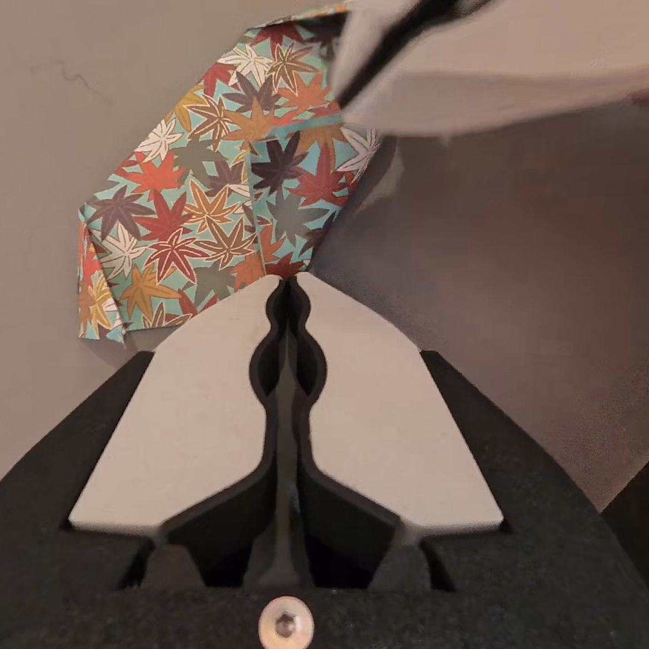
Checking: how far is the folded paper at [216, 202] from my camera right now?
A. 410 mm
B. 145 mm
C. 689 mm
D. 244 mm
B
Which lies at the greater depth: the point at [196, 350] or the point at [237, 470]?
A. the point at [237, 470]
B. the point at [196, 350]
B
Is it the point at [449, 119] or the point at [229, 65] that's closer to the camera?
A. the point at [449, 119]
B. the point at [229, 65]
A
